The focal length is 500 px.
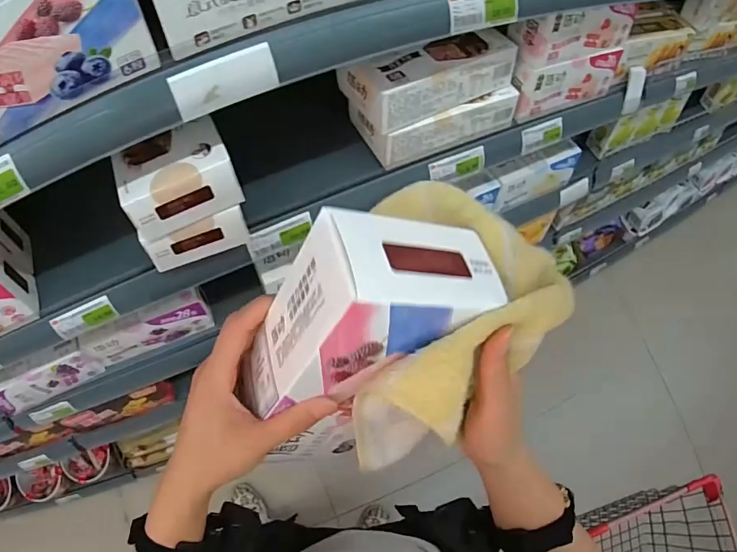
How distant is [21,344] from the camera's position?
1.586ft

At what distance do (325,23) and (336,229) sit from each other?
206 millimetres

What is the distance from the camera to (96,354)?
2.090 ft

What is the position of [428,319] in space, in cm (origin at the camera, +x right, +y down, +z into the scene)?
(3.1, 2.2, 25.4)

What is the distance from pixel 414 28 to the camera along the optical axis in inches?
15.45

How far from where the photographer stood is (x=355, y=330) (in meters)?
0.246

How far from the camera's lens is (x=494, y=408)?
0.937 feet

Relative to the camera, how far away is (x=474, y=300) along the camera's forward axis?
0.266m

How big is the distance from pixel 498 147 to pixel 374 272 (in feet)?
1.497

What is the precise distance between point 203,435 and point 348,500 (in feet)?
3.339

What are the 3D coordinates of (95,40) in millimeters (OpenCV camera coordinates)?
(-174, -161, 268)

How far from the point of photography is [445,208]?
1.058 ft

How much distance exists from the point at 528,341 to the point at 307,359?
0.420 ft

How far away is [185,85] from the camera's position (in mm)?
329

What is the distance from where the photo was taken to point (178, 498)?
0.290m

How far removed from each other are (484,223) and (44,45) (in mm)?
309

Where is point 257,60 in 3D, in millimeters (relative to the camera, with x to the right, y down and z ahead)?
(-77, -162, 340)

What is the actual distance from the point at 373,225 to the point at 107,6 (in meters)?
0.223
